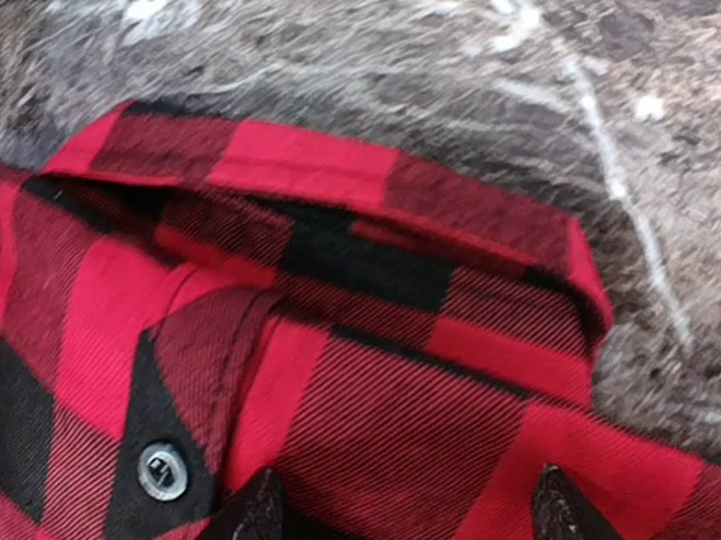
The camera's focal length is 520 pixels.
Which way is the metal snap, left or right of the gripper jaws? left
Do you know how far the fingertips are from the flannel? 24 millimeters
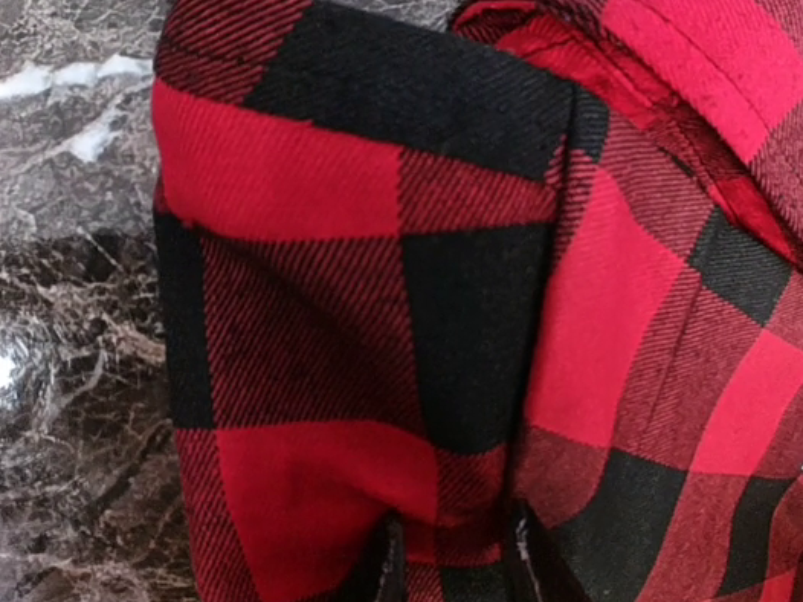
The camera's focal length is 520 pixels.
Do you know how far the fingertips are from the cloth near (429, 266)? 57 millimeters
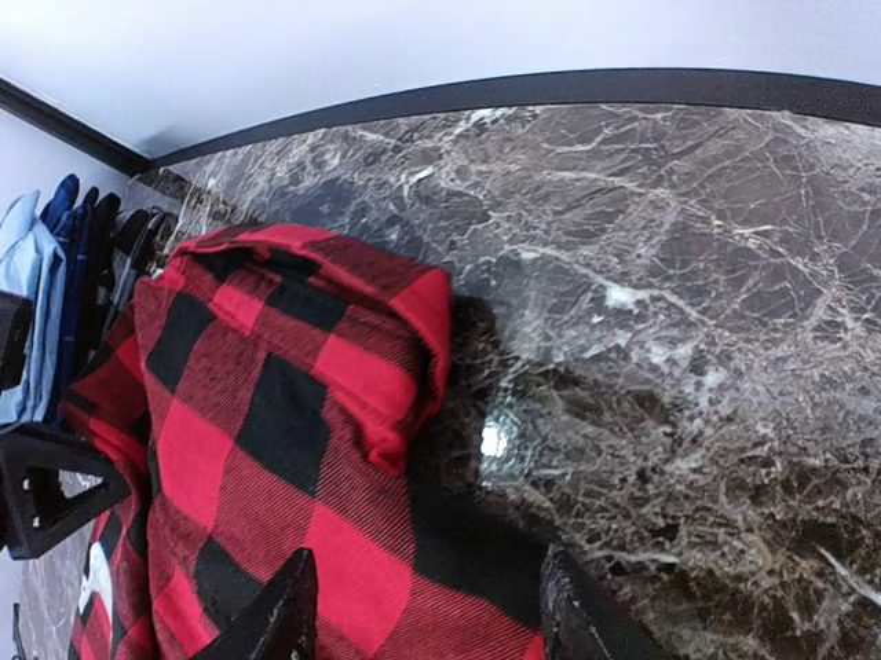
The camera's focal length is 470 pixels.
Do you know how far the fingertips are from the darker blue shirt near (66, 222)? 370 millimeters
